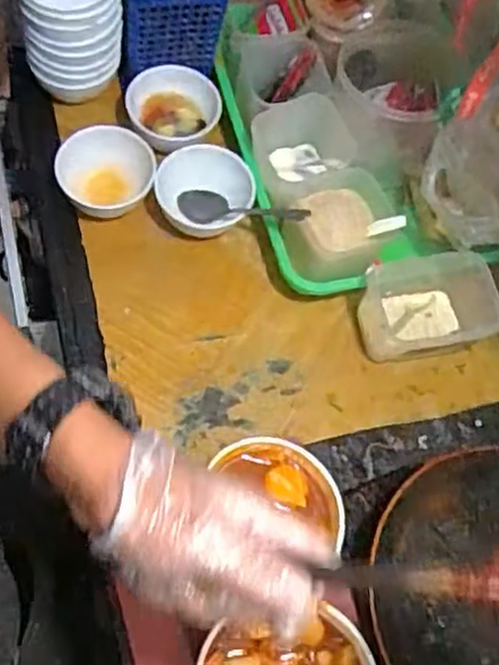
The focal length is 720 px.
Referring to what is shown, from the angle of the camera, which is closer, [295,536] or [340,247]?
[295,536]

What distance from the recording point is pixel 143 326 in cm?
65.4

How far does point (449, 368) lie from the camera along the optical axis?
27.06 inches

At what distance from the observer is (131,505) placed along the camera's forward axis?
342 millimetres

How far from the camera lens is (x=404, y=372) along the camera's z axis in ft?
2.232

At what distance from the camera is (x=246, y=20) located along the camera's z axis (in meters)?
0.763

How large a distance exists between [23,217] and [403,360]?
413 mm

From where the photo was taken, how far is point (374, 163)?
0.729 m

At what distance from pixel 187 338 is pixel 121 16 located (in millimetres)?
308

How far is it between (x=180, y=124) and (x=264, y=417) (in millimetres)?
315

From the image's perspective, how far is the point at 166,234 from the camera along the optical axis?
2.288ft

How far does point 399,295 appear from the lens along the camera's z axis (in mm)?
697

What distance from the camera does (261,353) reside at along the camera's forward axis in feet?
2.180

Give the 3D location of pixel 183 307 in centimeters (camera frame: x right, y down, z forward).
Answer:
(-6.3, -2.4, 66.5)

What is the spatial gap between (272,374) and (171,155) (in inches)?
9.01

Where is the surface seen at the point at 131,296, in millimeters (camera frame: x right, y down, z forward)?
(-112, -34, 665)

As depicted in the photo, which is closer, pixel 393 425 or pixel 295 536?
pixel 295 536

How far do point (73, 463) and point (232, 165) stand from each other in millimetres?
403

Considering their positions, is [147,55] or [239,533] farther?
[147,55]

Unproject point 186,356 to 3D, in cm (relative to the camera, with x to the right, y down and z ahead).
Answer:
(-5.8, 2.1, 64.9)

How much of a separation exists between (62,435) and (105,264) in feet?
1.110
